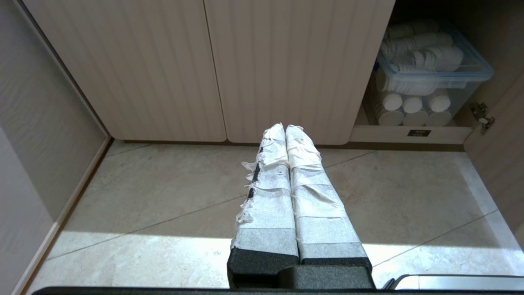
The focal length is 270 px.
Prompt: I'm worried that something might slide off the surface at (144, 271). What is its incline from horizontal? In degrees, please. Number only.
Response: 0

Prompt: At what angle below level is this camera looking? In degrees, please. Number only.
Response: 48

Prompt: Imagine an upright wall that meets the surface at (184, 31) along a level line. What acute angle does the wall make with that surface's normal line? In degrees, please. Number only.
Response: 89

